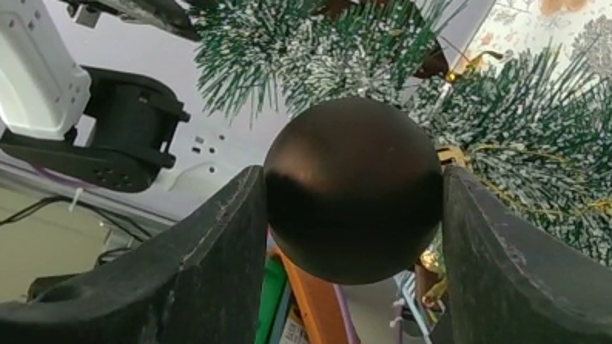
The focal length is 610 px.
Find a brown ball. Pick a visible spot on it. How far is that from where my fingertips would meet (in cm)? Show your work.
Where the fingertips would meet: at (351, 178), depth ≈ 14.9 cm
Brown ball: at (350, 170), depth ≈ 13.4 cm
Forward = object depth - fingertip depth = 13.4 - 14.9 = -1.5 cm
Right of the fingertips ≈ 0.0 cm
Down from the fingertips ≈ -0.4 cm
Distance = √(forward² + right² + down²) = √((-1.5)² + 0.0² + (-0.4)²) = 1.6 cm
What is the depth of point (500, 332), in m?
0.086
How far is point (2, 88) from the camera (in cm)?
45.6
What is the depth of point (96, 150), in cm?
50.4
